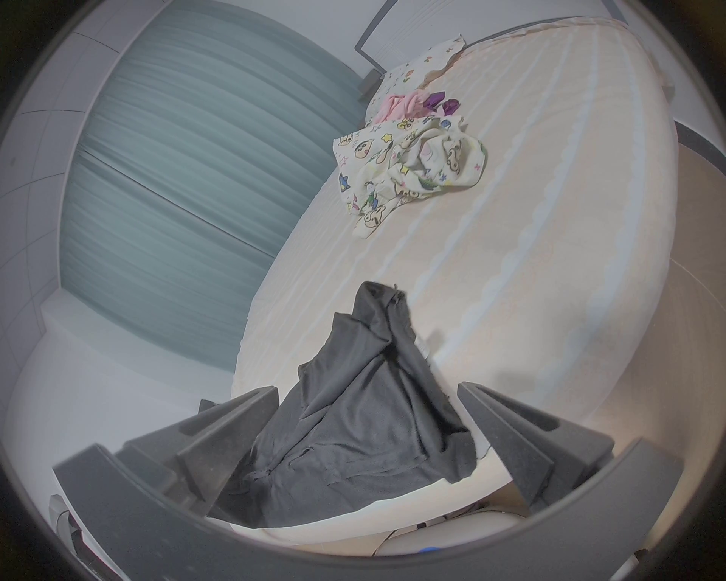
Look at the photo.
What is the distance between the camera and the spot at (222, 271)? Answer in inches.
roughly 59.9 inches
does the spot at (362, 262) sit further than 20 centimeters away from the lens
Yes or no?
yes
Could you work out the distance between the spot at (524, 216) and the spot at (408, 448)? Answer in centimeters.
roughly 22.2 centimeters
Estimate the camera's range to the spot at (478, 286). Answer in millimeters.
roughly 159 millimeters
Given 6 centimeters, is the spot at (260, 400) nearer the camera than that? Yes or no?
no
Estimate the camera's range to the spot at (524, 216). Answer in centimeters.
roughly 14.2 centimeters
